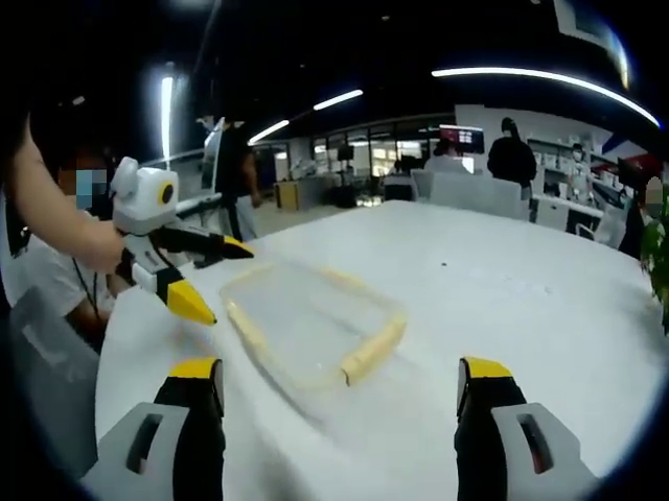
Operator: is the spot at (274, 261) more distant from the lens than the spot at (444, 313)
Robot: yes
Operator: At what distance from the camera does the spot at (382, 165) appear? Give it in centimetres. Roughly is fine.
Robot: 459
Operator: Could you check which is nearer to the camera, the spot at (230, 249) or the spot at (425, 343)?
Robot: spot at (425, 343)
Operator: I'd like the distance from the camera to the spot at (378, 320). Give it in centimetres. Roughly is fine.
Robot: 26
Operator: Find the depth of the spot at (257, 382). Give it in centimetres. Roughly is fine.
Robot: 18
